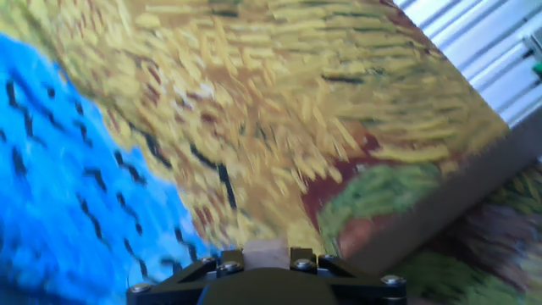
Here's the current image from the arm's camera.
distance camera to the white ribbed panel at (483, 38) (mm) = 543
